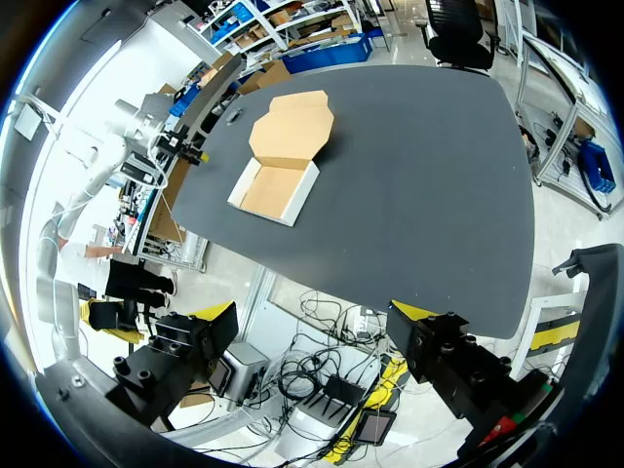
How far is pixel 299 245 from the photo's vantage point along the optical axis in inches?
15.99

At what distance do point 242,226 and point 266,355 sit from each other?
95.3 cm

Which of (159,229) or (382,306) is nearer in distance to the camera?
(382,306)

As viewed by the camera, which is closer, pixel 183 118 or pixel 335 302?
pixel 335 302

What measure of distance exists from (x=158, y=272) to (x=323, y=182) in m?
2.859

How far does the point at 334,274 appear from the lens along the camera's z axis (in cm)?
35.7

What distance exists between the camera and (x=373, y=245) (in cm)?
34.2

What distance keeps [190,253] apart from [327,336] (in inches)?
52.03

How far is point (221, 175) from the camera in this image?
629mm

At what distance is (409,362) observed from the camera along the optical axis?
8.1cm

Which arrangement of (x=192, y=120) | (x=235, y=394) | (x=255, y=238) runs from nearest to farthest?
(x=255, y=238)
(x=235, y=394)
(x=192, y=120)

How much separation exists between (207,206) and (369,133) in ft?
1.761

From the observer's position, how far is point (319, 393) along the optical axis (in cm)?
85.1

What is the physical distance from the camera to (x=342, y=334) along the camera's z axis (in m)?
0.985

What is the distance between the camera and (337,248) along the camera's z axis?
14.55 inches

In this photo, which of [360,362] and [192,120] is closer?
[360,362]

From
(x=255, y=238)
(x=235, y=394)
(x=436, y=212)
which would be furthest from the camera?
(x=235, y=394)

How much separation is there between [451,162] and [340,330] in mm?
956

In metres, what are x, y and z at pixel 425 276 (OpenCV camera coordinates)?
(0.176, 0.066, 0.287)

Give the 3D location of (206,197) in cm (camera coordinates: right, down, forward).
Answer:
(-37.4, -12.8, 63.3)

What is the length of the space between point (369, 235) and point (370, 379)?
2.856 feet

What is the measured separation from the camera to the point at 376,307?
0.307 m

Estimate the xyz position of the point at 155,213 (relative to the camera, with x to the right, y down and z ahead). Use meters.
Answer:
(-1.290, -0.174, 1.298)
